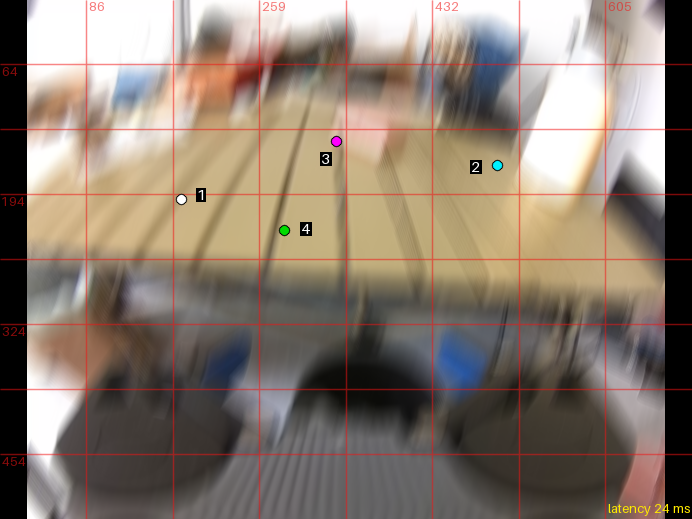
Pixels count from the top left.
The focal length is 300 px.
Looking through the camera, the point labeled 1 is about 27.5 centimeters away.
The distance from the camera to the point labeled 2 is 46.6 centimeters.
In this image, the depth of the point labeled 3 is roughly 42.7 centimeters.
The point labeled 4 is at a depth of 25.5 centimeters.
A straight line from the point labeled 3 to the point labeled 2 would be 29.2 centimeters long.
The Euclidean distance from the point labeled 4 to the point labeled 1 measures 12.6 centimeters.
